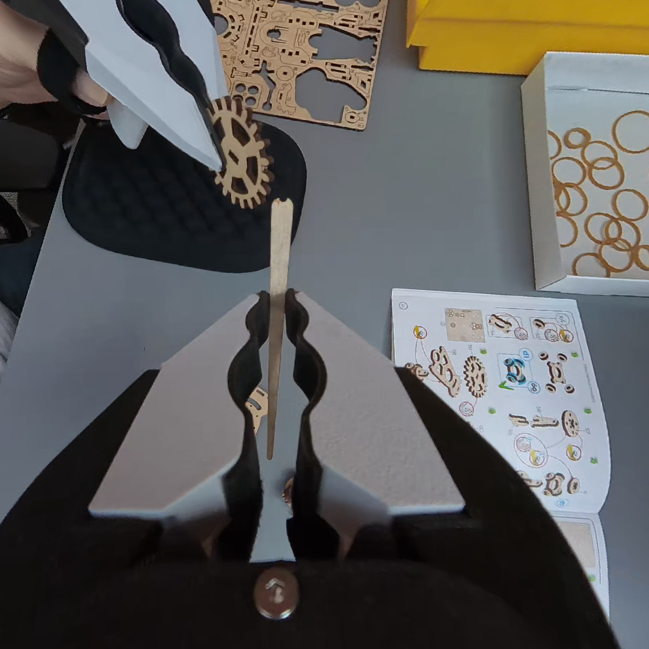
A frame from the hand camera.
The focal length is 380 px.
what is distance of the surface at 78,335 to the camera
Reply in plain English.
Along the camera's viewing axis, the surface at 78,335 is 26.8 centimeters out.
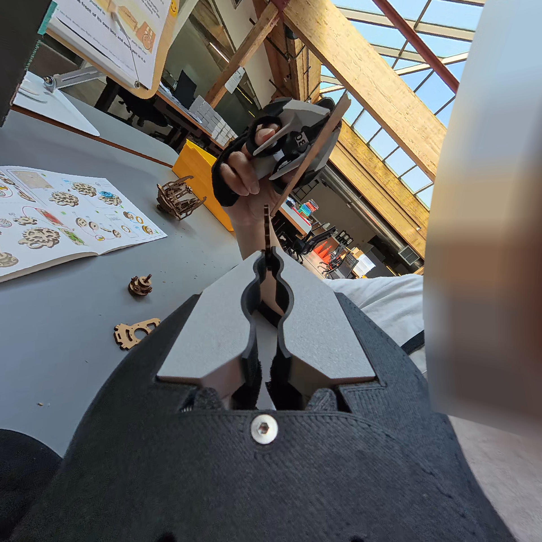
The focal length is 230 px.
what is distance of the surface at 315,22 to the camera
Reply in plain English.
Along the camera's viewing axis, the surface at 315,22 is 372.9 centimeters out.
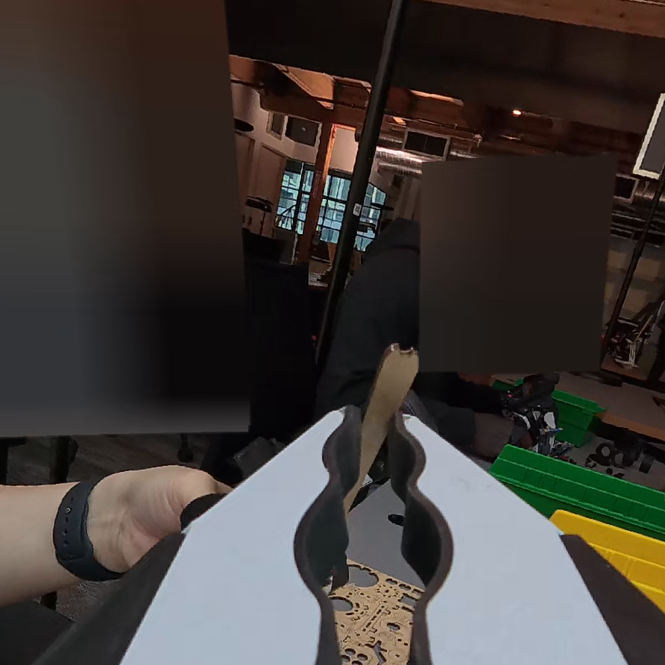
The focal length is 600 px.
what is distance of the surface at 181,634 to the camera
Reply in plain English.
Along the camera's viewing axis, the surface at 181,634 is 7.3 centimeters out.
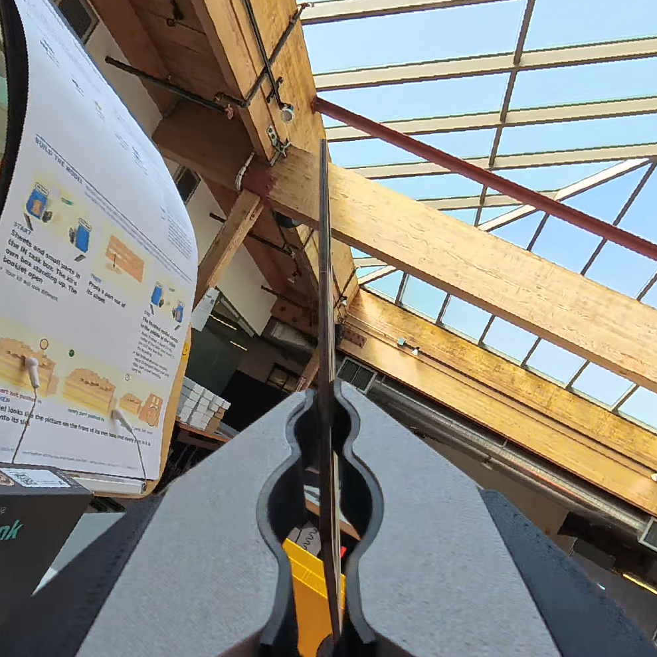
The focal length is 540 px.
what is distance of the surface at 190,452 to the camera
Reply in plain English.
Along the camera's viewing axis, the surface at 190,452 is 432.5 centimeters out.
